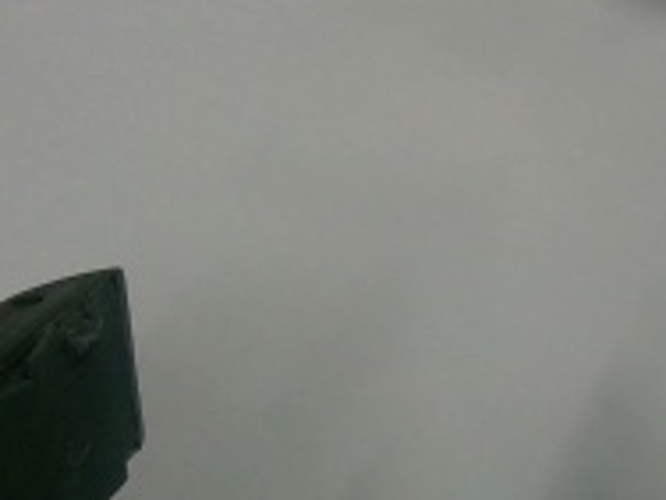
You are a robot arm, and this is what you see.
Question: Where along the depth axis is pixel (278, 328), counting from the camera?
Answer: 0.160 metres

Question: Could you estimate how far pixel (515, 370) is from the camera?
Answer: 0.155 metres

Question: Based on this photo, what's the distance between pixel (175, 370) and pixel (278, 328)?
Answer: 0.021 metres

Question: Estimate how far from the lens pixel (175, 370) is.
Answer: 0.154 metres

Question: I'm wondering how far pixel (433, 338) is from pixel (207, 221).
Answer: 0.057 metres

Question: From the camera's point of view, which is nearer: pixel (575, 69) or pixel (433, 338)?
Answer: Pixel (433, 338)

Question: Does pixel (292, 225) fall at a range of less than 0.1 metres from the camera?
Answer: No

Question: Tell me the distance from the viewpoint to pixel (207, 221).
Answer: 0.176 metres

